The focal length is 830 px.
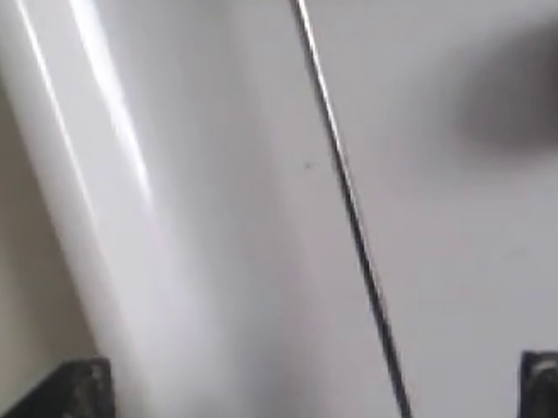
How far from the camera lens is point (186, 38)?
139 millimetres

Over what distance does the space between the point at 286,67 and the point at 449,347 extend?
0.059 m

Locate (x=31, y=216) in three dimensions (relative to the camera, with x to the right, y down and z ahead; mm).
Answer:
(-43, 1, 148)

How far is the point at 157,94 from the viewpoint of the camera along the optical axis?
5.50 inches

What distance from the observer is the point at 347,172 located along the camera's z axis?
0.474 feet

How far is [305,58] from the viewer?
0.141 m

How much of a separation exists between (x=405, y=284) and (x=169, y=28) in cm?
6.1

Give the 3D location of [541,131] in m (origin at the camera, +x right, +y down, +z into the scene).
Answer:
(0.045, -0.013, 0.143)

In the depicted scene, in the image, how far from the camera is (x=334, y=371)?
0.153m

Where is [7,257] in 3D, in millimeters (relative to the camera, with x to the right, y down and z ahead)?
(-48, 9, 150)

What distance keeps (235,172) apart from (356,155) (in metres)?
0.021

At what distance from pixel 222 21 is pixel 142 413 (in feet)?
0.229

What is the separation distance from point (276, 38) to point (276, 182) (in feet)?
0.081

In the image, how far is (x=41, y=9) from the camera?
0.135 meters

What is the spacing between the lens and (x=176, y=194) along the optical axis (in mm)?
144

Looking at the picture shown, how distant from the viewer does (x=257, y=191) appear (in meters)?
0.145

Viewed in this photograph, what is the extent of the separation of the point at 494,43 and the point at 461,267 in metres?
0.040

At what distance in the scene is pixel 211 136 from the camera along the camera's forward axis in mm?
142
